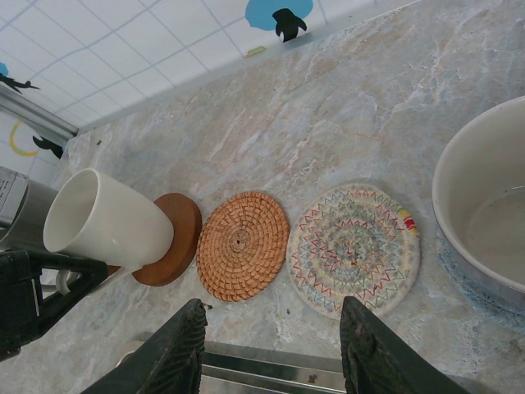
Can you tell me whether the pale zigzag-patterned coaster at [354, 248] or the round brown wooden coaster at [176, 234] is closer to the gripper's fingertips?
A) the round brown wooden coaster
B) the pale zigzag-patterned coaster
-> B) the pale zigzag-patterned coaster
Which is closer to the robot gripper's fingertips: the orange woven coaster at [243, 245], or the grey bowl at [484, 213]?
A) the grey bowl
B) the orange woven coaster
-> A) the grey bowl
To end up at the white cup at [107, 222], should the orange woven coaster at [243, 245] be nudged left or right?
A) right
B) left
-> B) left
